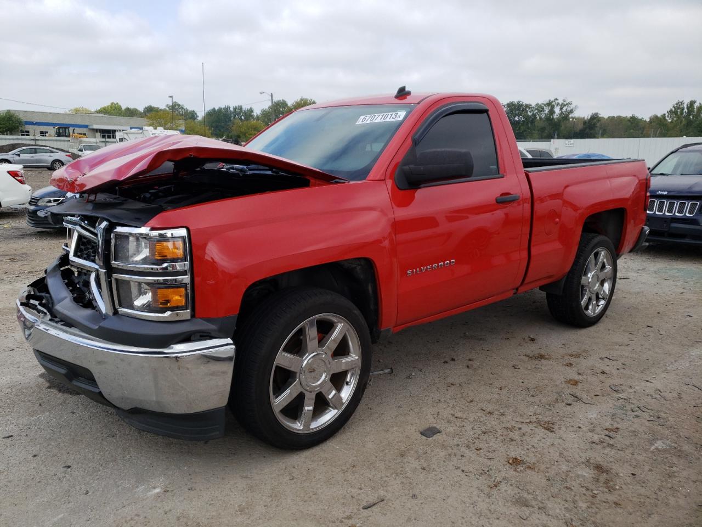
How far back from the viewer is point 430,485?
2.79 meters

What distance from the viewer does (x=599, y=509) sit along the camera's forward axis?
260cm

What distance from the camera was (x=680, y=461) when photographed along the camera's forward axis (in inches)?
118

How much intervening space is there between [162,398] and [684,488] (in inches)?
96.4

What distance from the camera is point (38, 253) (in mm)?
8539

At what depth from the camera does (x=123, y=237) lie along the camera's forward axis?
2.63 metres

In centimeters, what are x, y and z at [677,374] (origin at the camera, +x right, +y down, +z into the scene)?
(230, 78, 413)

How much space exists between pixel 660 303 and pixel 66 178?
18.1ft

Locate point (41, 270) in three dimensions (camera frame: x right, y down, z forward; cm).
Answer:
(-384, 8, 727)

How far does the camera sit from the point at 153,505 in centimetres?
265

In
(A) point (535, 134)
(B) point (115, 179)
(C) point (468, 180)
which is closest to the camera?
(B) point (115, 179)

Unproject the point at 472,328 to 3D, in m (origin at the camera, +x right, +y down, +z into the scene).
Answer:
(1.07, 0.57, 5.15)

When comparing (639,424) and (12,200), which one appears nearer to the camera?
(639,424)

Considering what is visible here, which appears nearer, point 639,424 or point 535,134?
point 639,424

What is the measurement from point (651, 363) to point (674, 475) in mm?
1642

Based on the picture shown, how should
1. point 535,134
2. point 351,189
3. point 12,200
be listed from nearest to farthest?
1. point 351,189
2. point 12,200
3. point 535,134

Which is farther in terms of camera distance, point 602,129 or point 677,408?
point 602,129

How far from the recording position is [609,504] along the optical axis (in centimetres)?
264

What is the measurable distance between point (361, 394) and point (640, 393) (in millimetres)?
1890

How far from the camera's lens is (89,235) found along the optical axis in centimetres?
290

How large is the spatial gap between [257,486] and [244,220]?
4.15 feet

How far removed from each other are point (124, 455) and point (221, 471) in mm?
551

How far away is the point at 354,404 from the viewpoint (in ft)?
10.7
